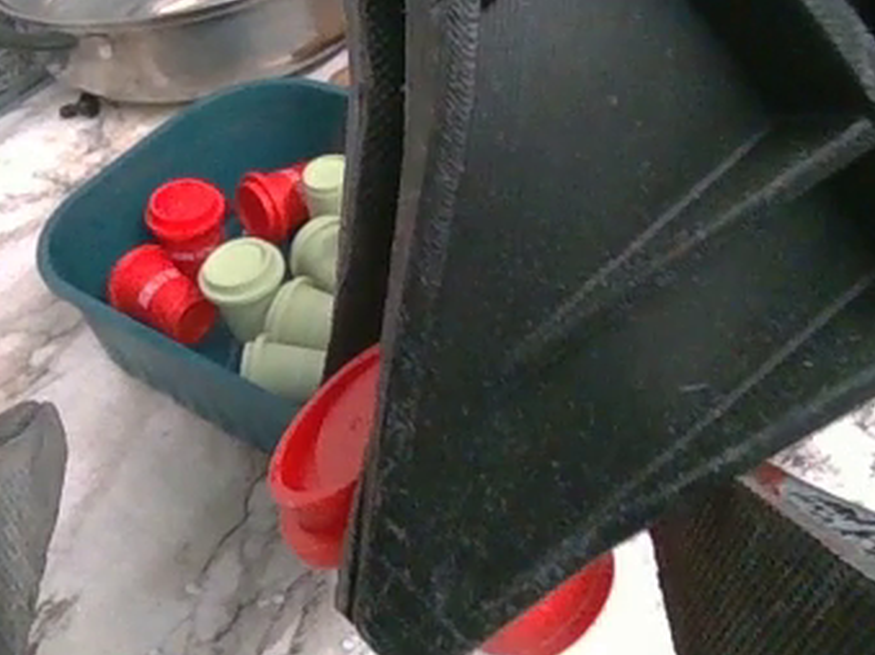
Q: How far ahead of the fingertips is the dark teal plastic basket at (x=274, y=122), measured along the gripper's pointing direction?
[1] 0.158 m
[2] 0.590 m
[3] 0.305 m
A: [3]
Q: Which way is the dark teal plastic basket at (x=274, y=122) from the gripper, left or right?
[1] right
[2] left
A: [2]
